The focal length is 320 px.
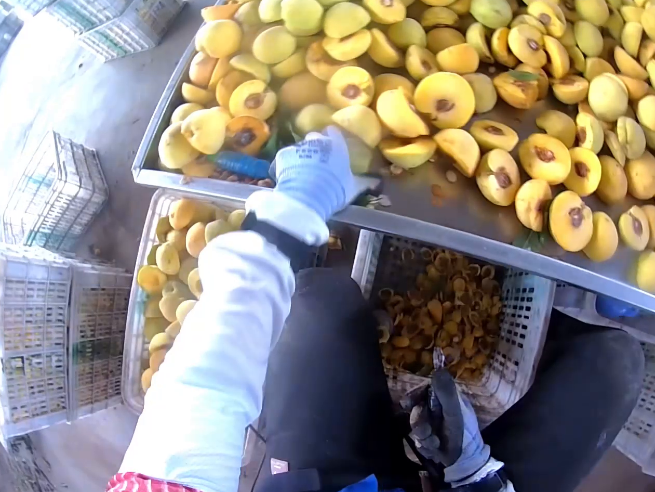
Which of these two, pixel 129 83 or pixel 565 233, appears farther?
pixel 129 83

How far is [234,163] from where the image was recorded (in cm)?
40.3

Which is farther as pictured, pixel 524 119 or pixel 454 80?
pixel 524 119

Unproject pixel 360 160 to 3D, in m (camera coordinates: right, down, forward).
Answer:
(0.042, -0.107, 0.389)

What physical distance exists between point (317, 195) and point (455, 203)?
0.655ft

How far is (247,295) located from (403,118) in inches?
10.29

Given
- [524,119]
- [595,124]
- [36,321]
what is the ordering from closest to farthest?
[595,124] → [524,119] → [36,321]

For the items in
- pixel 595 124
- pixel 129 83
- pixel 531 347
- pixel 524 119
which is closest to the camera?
pixel 595 124

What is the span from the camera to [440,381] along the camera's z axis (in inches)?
13.00

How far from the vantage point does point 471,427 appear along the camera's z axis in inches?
11.59

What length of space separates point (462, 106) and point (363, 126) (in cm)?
12.6

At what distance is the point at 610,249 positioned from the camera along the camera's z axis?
1.009 feet

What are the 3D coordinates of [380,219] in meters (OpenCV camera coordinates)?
(0.057, -0.028, 0.341)

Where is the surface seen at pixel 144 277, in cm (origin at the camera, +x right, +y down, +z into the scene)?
(-39.8, 6.3, 61.1)

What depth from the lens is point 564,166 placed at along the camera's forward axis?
31.9cm

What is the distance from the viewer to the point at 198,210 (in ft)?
2.041

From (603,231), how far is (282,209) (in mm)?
402

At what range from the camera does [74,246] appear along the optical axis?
3.291ft

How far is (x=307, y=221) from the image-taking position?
281 mm

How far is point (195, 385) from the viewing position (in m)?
0.232

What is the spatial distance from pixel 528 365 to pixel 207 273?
1.675 ft

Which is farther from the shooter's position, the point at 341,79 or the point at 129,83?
the point at 129,83

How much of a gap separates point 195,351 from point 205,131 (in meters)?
0.272
